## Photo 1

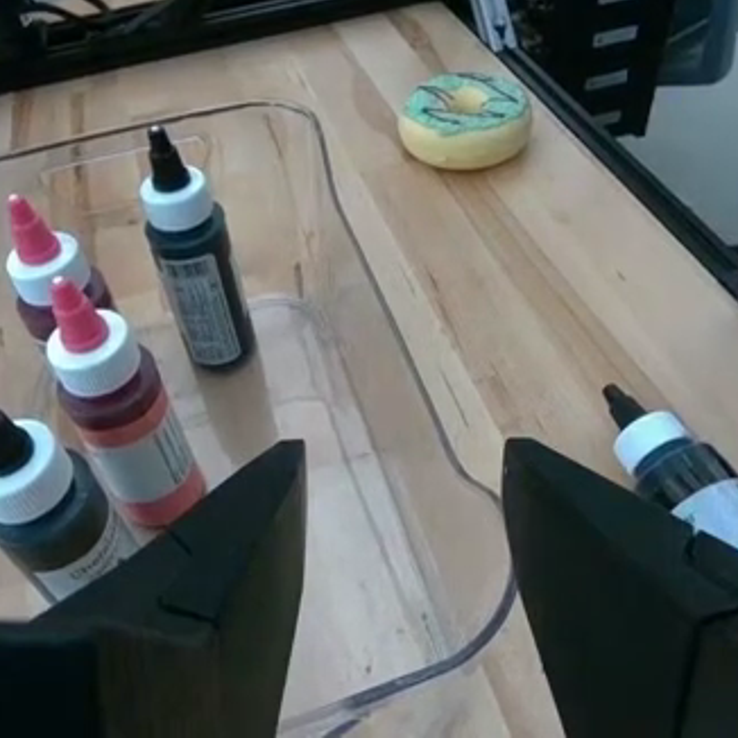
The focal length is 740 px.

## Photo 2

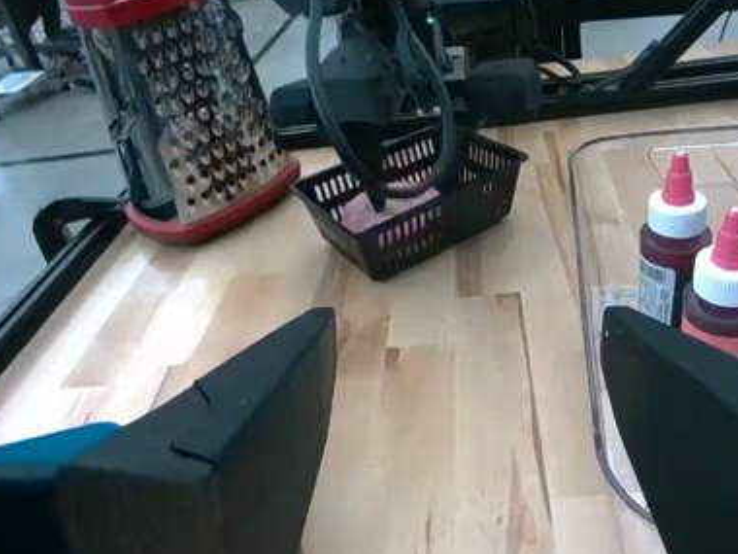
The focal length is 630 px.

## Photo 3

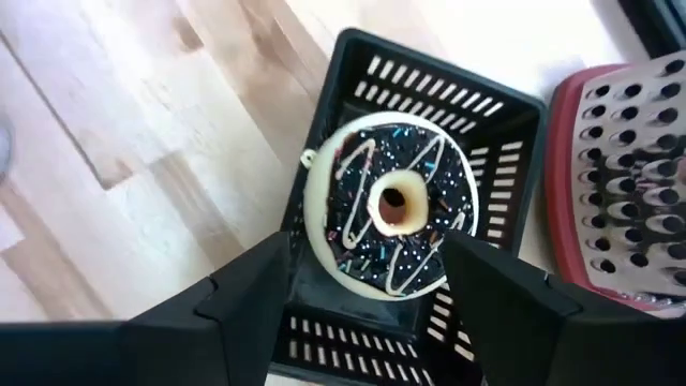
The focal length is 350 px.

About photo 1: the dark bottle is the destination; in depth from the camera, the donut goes closer
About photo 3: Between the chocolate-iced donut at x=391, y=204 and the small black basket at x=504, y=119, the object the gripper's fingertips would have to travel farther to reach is the small black basket.
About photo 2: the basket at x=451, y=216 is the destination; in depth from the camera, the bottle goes farther
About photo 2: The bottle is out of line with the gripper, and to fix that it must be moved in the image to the left.
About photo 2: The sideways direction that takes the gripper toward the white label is right.
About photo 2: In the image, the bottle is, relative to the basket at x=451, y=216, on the right.
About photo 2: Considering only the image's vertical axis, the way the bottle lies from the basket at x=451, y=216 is down.
